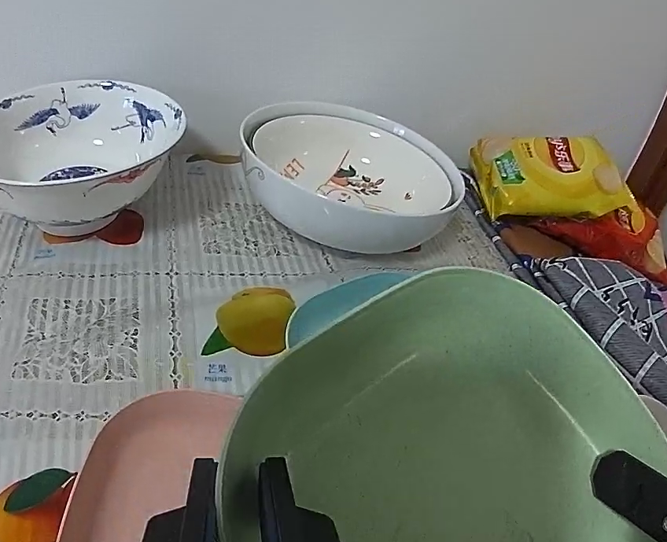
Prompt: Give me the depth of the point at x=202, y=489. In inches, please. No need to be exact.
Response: 4 inches.

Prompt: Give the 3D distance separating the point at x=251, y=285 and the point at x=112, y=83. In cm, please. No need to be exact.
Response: Around 23 centimetres.

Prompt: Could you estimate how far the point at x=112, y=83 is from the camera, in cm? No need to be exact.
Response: Approximately 38 centimetres.

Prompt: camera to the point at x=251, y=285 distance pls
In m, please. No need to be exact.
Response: I'd estimate 0.35 metres.

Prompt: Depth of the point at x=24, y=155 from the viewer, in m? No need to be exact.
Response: About 0.35 metres.

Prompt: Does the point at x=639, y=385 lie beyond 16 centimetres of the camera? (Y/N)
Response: Y.

